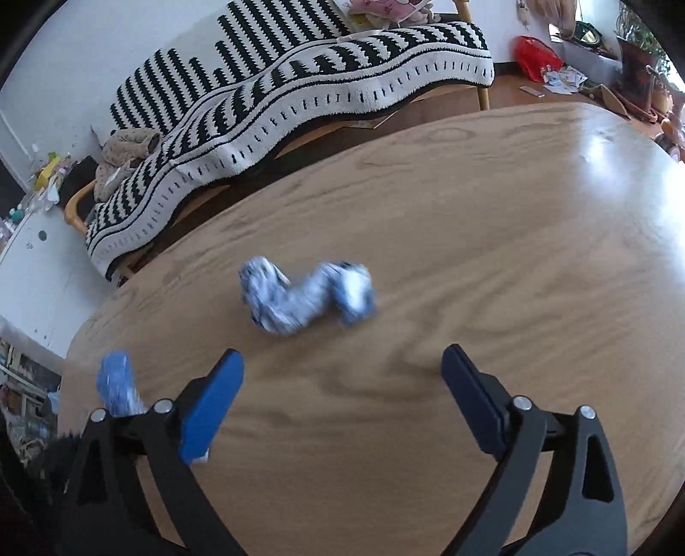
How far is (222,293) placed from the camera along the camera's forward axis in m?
0.20

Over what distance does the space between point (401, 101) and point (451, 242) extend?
2.203 feet

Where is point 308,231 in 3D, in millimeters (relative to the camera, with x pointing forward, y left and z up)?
(201, 27, 38)

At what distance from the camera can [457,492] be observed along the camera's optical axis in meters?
0.08

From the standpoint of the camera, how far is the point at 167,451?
47 millimetres

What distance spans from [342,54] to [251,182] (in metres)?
0.46

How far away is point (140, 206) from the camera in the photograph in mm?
635

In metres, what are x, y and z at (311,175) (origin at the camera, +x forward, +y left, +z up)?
(0.243, 0.032, 0.104)

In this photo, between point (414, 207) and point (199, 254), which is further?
point (199, 254)

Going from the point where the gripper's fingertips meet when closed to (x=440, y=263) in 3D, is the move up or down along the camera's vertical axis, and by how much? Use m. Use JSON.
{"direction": "up", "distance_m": 0.047}

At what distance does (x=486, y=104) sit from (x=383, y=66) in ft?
1.56

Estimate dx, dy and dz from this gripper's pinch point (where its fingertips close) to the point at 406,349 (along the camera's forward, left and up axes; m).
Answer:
(0.002, -0.032, 0.001)

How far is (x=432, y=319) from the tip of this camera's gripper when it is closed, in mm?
49

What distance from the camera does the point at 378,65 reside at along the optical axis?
0.51 m

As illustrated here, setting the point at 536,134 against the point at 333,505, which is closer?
the point at 333,505

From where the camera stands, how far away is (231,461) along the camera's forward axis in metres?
0.12

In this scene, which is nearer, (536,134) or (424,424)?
(424,424)

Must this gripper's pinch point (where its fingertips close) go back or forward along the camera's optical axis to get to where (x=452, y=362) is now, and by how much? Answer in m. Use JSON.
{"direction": "back", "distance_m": 0.027}

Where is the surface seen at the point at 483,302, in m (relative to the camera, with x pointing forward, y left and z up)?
(0.128, -0.076, -0.012)

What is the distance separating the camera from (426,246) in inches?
6.21

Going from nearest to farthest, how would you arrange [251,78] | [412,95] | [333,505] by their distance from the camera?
[333,505] < [412,95] < [251,78]

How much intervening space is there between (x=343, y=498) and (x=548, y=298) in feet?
0.50

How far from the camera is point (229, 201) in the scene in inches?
28.63

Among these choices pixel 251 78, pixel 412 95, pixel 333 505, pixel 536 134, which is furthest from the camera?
pixel 251 78

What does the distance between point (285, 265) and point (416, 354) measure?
11.4 centimetres

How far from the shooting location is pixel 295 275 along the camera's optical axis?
0.18m
